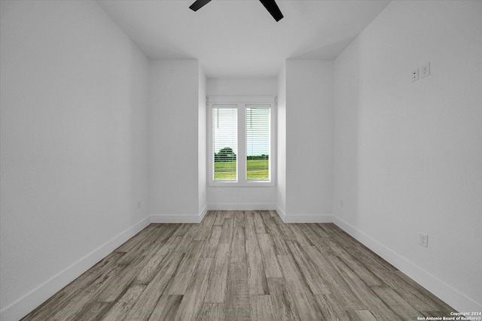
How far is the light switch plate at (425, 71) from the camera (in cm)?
202.3
